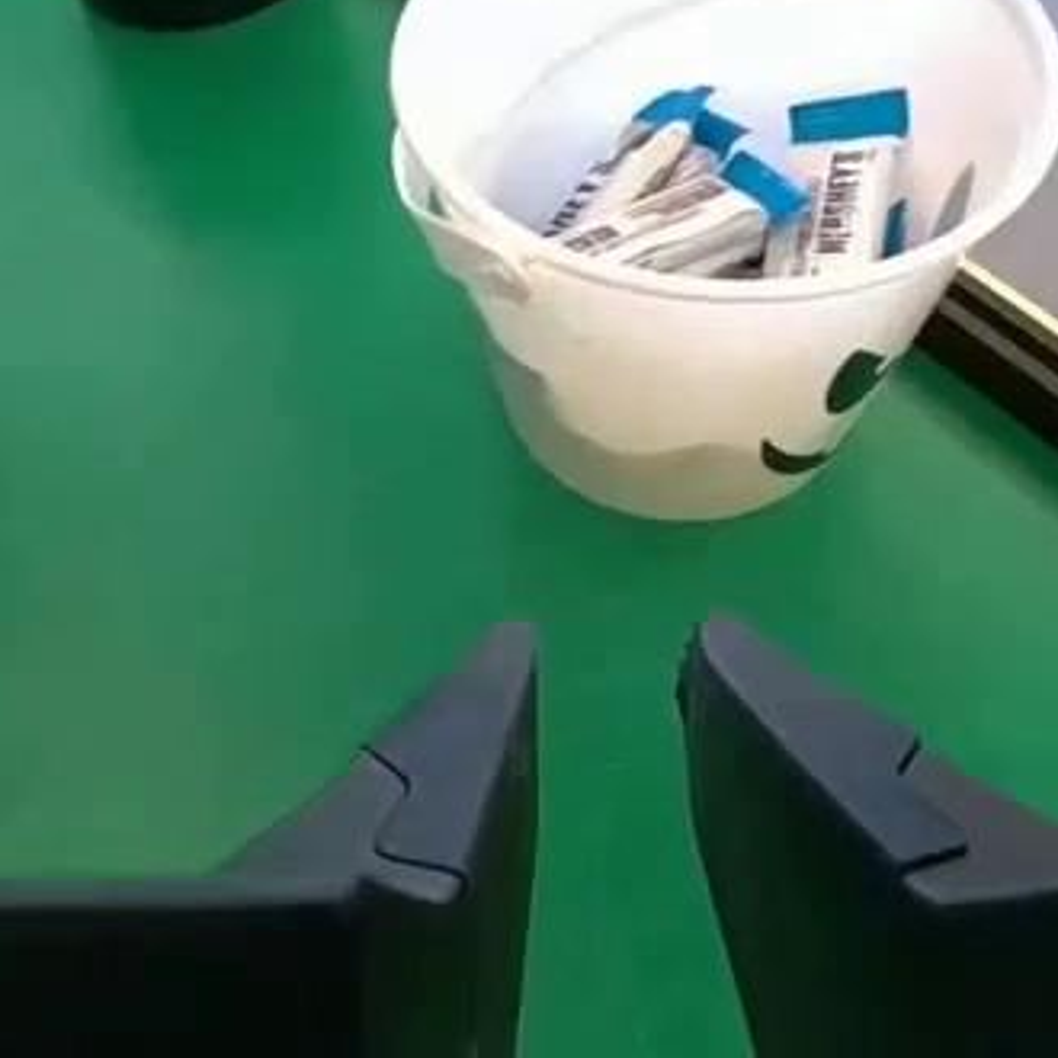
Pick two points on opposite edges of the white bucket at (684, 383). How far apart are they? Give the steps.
True size ≈ 12.4 cm
Opposite edges: (411, 211), (1011, 211)
Size in the image = 1011 − 411 = 600 px
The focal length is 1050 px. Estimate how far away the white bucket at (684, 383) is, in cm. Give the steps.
Distance from the camera = focal length × true size / size in the image = 1050 × 12.4 / 600 = 21.7 cm
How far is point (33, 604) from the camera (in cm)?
29.0
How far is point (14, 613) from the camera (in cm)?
28.9
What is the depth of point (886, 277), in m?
0.19
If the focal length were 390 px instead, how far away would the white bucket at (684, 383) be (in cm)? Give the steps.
Distance from the camera = focal length × true size / size in the image = 390 × 12.4 / 600 = 8.1 cm
